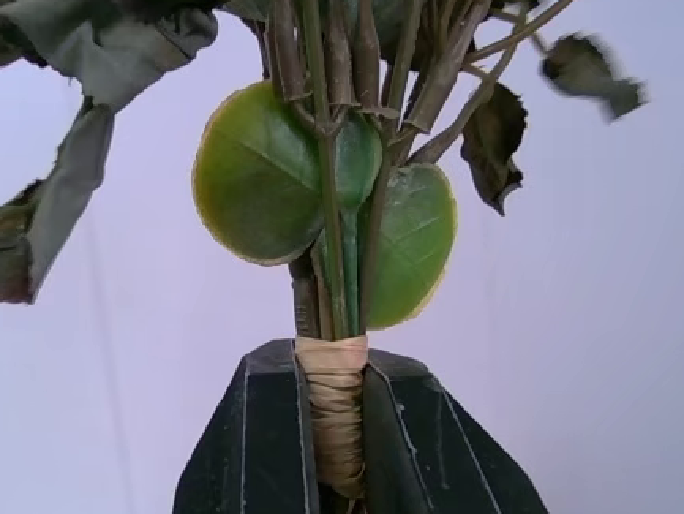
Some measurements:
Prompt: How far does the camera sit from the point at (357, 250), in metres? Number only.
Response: 0.096

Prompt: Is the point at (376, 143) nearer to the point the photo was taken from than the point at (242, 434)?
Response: No

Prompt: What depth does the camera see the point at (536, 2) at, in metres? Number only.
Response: 0.113

